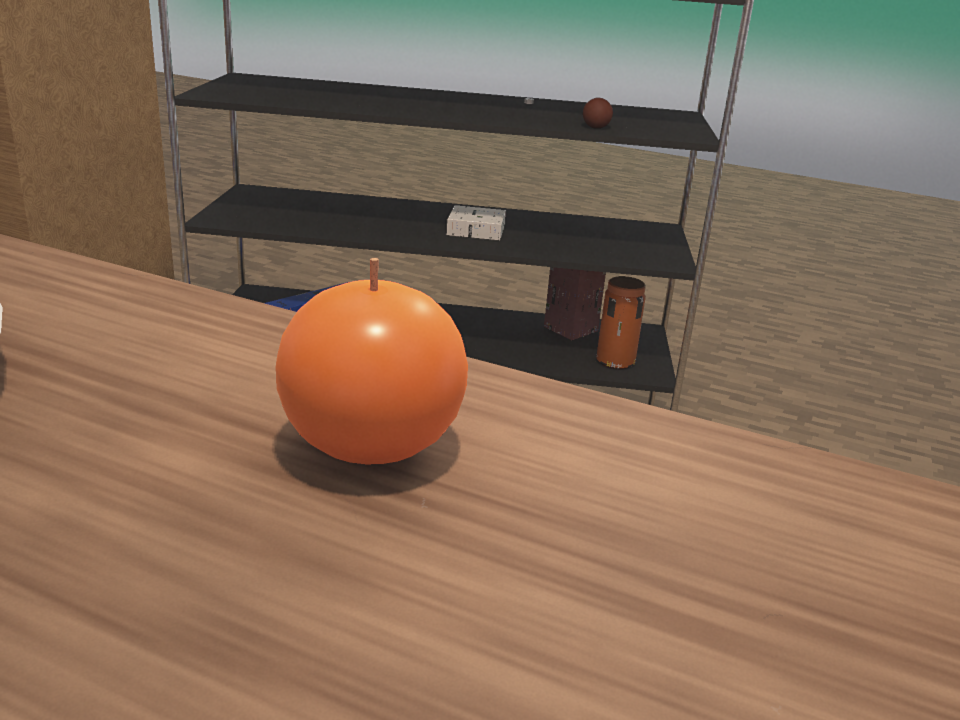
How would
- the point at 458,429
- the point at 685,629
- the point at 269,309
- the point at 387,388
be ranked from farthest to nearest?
the point at 269,309 > the point at 458,429 > the point at 387,388 > the point at 685,629

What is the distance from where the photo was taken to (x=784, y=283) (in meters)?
3.006

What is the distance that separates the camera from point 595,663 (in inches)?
8.76

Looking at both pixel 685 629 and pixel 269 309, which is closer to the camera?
pixel 685 629

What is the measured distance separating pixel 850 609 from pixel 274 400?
20.3 centimetres

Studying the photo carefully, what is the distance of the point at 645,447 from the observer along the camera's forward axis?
0.316 m

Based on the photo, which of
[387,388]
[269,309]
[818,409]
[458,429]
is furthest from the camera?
[818,409]

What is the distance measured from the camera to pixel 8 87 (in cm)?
156.6

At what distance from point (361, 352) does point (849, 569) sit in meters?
0.156

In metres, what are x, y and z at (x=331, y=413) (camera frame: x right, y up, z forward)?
(-0.044, -0.016, 0.266)

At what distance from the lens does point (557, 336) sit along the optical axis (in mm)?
1557

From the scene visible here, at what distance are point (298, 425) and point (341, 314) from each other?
0.124 ft

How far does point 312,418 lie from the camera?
27.0 cm

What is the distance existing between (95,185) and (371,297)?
171.8cm

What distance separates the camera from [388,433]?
0.884 ft

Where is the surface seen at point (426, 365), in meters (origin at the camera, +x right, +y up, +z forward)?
(-0.016, -0.002, 0.269)

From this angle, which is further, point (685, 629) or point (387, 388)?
point (387, 388)

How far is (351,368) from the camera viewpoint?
26.3 cm

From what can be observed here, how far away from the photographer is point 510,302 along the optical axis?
2.703 m

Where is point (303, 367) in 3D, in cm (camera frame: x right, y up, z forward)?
(-5.3, -0.2, 26.8)

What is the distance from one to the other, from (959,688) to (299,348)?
199 mm

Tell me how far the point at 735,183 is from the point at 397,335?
4.164 m

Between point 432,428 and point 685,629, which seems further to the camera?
point 432,428
